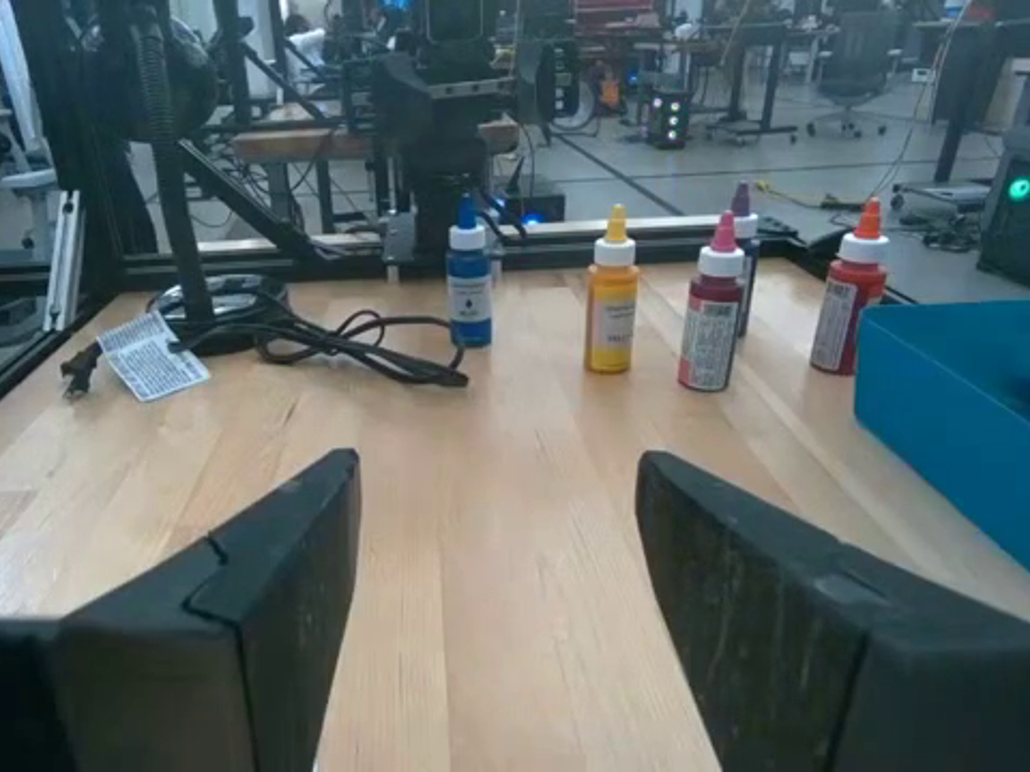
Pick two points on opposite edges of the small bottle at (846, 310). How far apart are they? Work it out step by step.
True span ≈ 11.0 cm
Endpoints: (826, 371), (879, 213)
Apparent span = √((879 - 826)² + (371 - 213)²) = 167 px
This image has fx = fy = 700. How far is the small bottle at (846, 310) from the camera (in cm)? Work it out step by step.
Depth = focal length × true span / apparent span = 700 × 11.0 / 167 = 46.1 cm
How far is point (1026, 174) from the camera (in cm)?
243.2
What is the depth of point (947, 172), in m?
3.163
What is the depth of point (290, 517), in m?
0.080
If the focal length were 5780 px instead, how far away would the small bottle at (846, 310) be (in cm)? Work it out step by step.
Depth = focal length × true span / apparent span = 5780 × 11.0 / 167 = 380.7 cm
